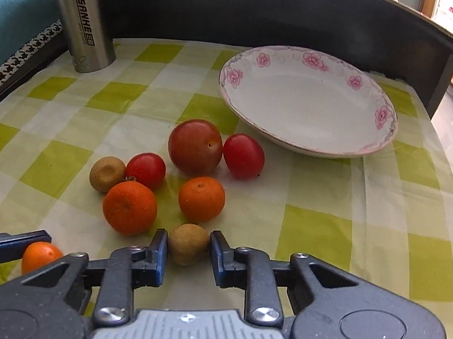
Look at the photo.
[request] If you counted objects on each side of the photo's vertical midline, which side's count, right or left, would include the floral plate at pixel x=316, y=105?
[reply] right
[request] If the image were rotated 180 degrees, which side would the floral plate at pixel x=316, y=105 be on, left or right?
[reply] left
[request] If the camera turned toward the orange at pixel x=130, y=204 and badly overshot, from which edge of the view would the orange at pixel x=130, y=204 leave, right or left?
[reply] right
[request] Once the picture is rotated 180 degrees, which would have the smaller top-origin y pixel value, the smaller red tomato at pixel x=146, y=167 or the brownish fruit at pixel x=188, y=242?
[reply] the brownish fruit
